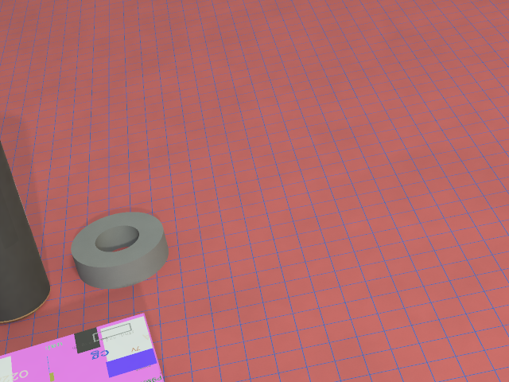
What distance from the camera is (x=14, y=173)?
0.838 meters

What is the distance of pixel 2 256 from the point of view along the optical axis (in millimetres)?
629

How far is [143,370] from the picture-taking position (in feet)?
1.671

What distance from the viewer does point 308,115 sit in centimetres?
84.1

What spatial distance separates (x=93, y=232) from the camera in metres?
0.703

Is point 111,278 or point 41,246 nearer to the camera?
point 111,278

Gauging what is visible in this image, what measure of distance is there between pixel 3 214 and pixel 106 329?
12.5 cm

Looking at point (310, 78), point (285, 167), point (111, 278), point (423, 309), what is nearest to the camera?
point (423, 309)

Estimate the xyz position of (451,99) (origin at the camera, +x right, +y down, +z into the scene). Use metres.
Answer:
(0.167, -0.077, 0.824)

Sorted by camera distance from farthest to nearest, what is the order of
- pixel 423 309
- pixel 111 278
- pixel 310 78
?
pixel 310 78, pixel 111 278, pixel 423 309

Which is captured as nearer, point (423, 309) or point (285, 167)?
point (423, 309)

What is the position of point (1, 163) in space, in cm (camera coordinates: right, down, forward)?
(-16.0, -1.7, 61.3)

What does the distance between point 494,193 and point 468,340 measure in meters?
0.157

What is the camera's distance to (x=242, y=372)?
1.909 ft

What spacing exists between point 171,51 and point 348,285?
1.479ft

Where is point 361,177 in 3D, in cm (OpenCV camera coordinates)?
(8.2, -1.1, 74.4)

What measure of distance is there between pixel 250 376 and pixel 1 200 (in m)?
0.194

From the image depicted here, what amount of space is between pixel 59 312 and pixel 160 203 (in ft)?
0.445

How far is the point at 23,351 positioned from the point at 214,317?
137mm

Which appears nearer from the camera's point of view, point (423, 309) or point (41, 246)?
point (423, 309)

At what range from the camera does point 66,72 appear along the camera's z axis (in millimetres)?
1006

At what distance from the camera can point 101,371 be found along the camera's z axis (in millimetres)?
514

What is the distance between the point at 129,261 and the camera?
26.17 inches
